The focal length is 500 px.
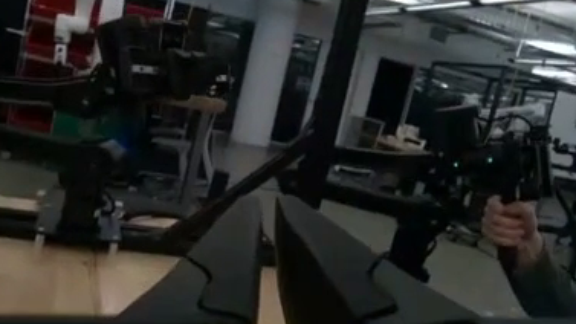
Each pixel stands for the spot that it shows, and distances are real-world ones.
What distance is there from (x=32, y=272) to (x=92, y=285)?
0.255 ft

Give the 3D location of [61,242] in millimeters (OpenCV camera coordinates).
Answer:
(-338, 121, 712)

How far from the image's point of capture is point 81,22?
7.333ft

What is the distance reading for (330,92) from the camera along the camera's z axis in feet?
2.704

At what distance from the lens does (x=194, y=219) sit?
80.7 centimetres

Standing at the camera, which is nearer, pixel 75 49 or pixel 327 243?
pixel 327 243

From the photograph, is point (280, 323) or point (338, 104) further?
point (338, 104)

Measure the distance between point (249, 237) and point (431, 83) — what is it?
17.199ft

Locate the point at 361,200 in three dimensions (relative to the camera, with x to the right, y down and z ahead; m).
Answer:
(0.129, 0.069, 0.920)

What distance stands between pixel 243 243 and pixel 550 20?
5744 millimetres

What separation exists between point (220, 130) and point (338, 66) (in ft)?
14.347

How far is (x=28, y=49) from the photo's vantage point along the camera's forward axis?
3.459m

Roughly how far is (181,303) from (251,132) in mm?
5056

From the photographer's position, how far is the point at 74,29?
2.235 m

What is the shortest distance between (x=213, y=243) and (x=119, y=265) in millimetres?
672

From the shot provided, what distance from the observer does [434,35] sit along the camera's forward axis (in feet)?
16.472

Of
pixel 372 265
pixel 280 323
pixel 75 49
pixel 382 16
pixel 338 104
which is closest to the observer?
pixel 372 265

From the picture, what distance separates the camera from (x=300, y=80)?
5235 mm

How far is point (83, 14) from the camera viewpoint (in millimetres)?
2230

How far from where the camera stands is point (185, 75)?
24.47 inches

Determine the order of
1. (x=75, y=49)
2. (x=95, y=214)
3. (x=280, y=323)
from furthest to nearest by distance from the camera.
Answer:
1. (x=75, y=49)
2. (x=95, y=214)
3. (x=280, y=323)

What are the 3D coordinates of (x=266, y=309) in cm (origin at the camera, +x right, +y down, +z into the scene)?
(-3.1, 20.1, 69.0)

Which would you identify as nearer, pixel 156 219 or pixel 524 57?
pixel 156 219
